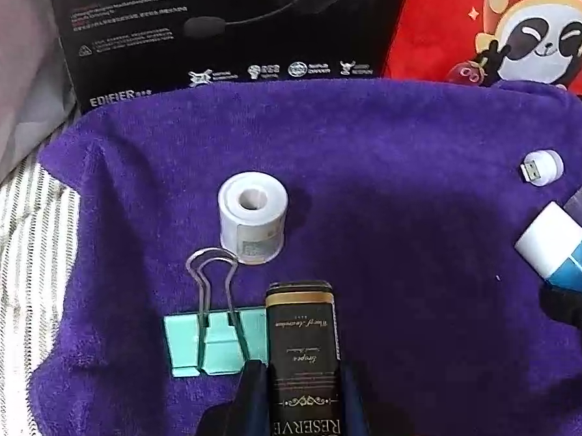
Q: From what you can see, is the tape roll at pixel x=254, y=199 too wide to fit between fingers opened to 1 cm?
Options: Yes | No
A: Yes
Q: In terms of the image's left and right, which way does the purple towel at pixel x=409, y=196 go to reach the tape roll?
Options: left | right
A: left
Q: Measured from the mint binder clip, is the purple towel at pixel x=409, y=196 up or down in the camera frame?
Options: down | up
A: up
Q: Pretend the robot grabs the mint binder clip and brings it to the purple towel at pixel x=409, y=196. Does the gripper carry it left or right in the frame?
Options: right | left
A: right
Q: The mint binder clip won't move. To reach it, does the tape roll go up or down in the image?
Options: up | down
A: down
